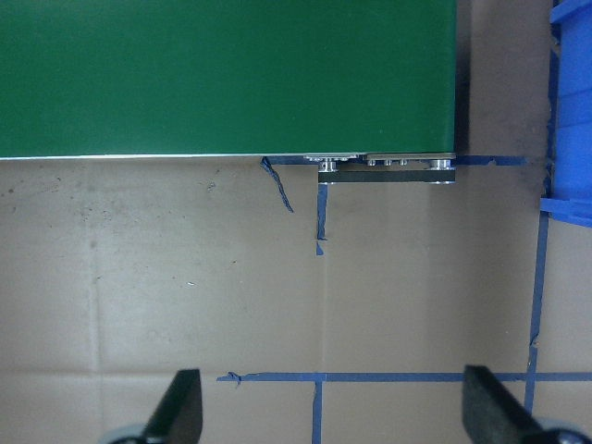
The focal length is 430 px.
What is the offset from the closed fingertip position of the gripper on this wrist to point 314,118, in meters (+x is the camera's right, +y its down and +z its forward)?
(0.001, -0.148, 0.217)

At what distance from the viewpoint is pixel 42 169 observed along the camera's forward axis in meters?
0.448

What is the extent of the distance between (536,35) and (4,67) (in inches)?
19.92

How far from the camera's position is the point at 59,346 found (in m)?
0.471

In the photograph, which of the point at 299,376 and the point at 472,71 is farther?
the point at 299,376

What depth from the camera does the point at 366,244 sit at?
0.459 meters

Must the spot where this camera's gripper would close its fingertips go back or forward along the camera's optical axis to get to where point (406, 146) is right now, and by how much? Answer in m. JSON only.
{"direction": "forward", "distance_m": 0.219}

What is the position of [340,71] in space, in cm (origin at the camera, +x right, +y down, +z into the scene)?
(3.4, -12.9, 37.3)

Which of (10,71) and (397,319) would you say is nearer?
(10,71)

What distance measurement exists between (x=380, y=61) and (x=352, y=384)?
0.338 metres

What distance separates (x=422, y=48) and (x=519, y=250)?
0.240 m

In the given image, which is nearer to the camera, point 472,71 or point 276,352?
point 472,71

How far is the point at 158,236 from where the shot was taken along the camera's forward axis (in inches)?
17.99

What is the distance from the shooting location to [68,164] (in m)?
0.447

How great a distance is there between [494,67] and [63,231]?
48.3 cm

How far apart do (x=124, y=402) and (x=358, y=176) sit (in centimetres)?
36.1

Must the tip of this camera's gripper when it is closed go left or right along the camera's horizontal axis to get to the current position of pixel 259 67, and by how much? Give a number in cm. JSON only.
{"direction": "left", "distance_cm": 4.7}

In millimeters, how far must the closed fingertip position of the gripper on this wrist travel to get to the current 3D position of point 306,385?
341

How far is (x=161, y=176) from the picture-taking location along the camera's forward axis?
17.70 inches

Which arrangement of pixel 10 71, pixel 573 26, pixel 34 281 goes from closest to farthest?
pixel 10 71, pixel 573 26, pixel 34 281

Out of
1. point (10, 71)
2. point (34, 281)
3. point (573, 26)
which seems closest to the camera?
point (10, 71)

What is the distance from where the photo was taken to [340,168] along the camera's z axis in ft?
1.335

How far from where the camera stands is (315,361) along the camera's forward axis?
1.553 feet

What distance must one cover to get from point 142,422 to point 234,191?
0.282 metres

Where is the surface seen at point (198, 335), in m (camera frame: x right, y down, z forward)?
(-0.113, 0.128, 0.470)

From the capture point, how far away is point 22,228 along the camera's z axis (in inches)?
17.92

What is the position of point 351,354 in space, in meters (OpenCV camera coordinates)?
(0.056, 0.150, 0.472)
